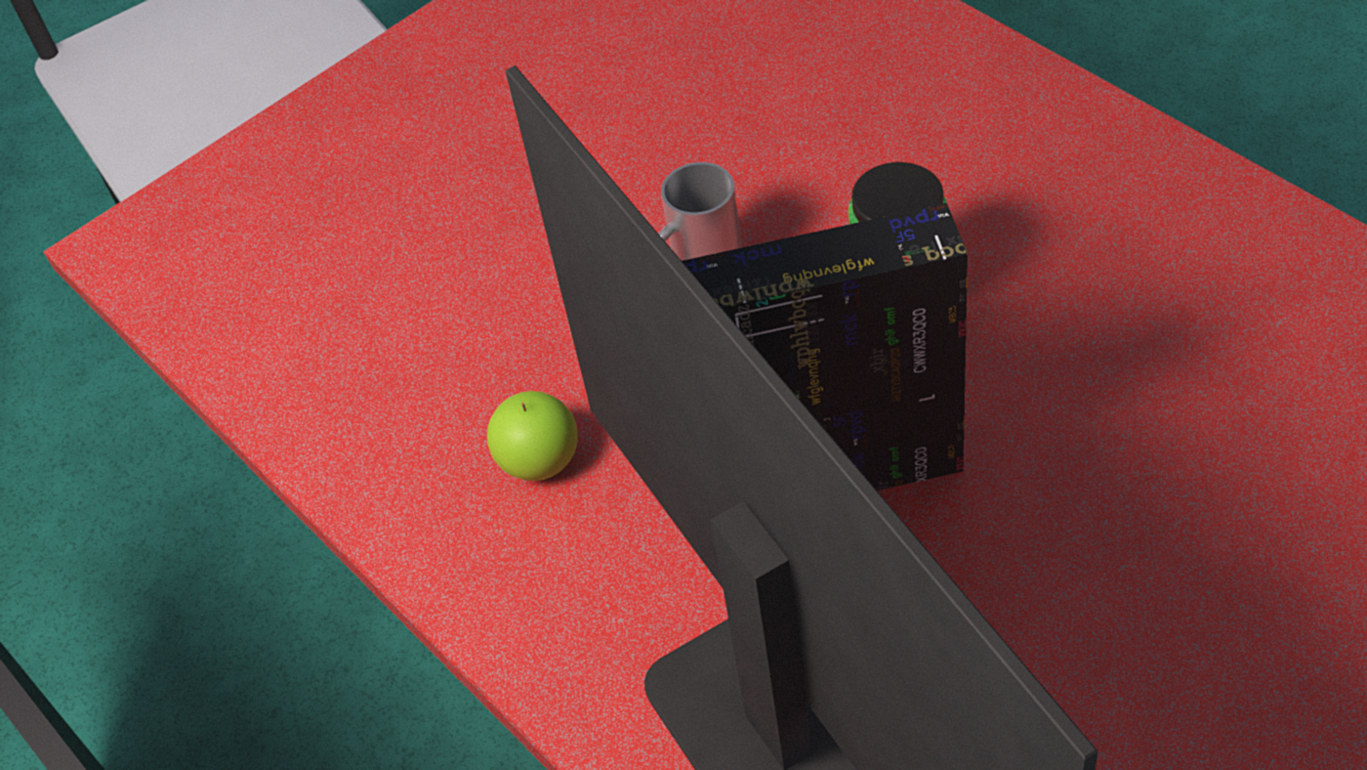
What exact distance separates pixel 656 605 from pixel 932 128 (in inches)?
23.36

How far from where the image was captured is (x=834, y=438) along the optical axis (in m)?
1.414

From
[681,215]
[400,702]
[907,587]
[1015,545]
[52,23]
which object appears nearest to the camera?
[907,587]

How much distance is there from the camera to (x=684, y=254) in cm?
160.1

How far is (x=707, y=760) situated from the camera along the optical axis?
1.336m

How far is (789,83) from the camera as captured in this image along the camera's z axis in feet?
5.926

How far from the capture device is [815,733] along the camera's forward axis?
134.0 cm

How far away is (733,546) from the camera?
113.0cm

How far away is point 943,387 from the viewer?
1390mm

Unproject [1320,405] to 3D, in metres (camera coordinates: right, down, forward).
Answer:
(0.537, 0.017, 1.486)

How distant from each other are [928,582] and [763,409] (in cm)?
16.4

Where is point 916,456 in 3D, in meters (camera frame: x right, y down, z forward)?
(0.192, 0.059, 1.455)

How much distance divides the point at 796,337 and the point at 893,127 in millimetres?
508

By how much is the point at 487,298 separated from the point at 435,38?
39.2cm

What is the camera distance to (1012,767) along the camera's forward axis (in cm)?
92.4

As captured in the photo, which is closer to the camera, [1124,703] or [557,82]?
[1124,703]

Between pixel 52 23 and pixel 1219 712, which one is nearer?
pixel 1219 712
